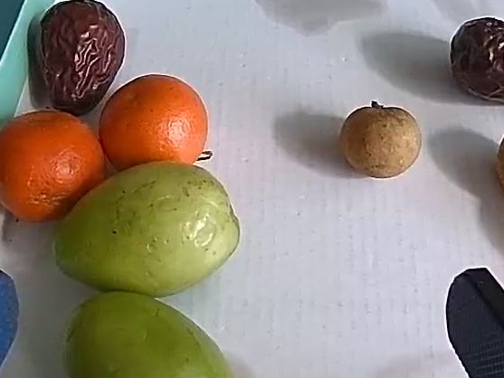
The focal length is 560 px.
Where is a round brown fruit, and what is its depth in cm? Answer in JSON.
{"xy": [378, 140], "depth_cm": 17.7}
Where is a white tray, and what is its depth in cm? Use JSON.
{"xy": [299, 23], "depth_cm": 23.7}
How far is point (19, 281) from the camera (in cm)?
17.1
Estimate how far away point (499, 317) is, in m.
0.086
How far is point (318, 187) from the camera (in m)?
0.191
